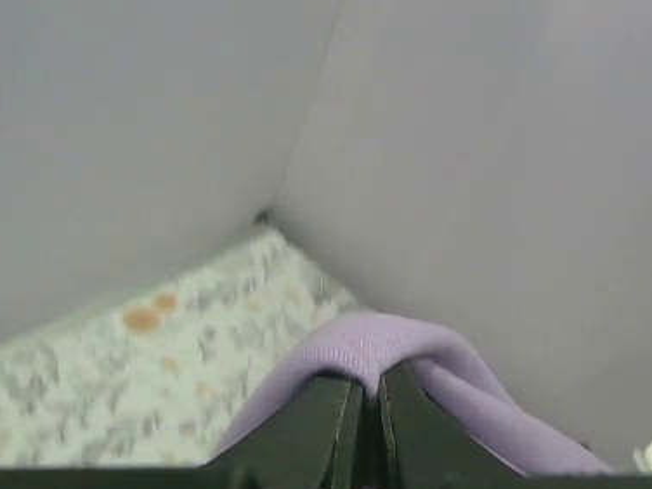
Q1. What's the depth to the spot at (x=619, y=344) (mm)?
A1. 739 millimetres

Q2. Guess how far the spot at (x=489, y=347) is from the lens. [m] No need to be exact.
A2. 0.85 metres

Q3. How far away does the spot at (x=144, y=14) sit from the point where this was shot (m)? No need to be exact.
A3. 0.61 metres

